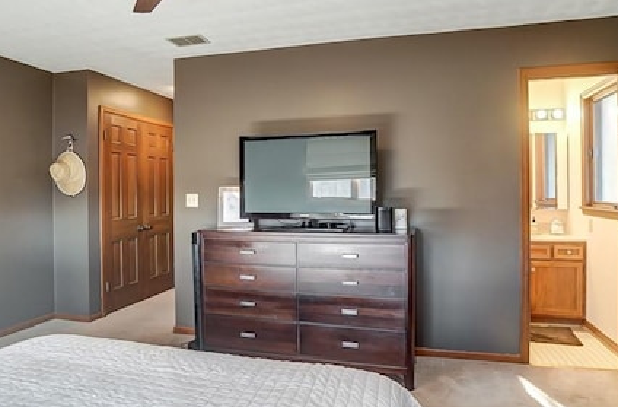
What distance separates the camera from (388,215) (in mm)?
3157

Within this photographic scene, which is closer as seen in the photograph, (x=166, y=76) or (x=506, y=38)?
(x=506, y=38)

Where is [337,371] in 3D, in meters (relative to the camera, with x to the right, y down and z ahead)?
(0.10, 0.62, 1.65)

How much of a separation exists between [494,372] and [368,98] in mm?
2230

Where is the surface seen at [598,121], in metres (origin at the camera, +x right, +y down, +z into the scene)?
(2.70, -0.76, 4.18)

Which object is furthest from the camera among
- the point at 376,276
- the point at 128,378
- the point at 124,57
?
the point at 124,57

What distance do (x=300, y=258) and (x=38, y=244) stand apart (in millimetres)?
2856

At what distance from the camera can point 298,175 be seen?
331 cm

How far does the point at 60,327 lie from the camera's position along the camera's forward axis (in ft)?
13.8

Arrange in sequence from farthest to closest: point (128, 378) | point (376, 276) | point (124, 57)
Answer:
1. point (124, 57)
2. point (376, 276)
3. point (128, 378)

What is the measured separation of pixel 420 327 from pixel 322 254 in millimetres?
1084

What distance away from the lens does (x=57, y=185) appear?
14.4 ft

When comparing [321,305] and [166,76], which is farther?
[166,76]

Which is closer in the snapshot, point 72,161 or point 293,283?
point 293,283

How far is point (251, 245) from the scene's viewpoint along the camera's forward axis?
3187 millimetres

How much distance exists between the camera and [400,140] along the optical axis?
11.5ft

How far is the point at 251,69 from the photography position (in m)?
3.83

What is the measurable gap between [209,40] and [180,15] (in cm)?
52

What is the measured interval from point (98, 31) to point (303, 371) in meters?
2.99

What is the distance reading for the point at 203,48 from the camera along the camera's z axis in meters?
3.75

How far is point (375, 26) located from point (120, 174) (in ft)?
10.1

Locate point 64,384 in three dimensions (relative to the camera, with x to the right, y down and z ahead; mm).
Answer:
(-825, 610, 1482)

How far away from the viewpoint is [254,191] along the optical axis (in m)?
3.43
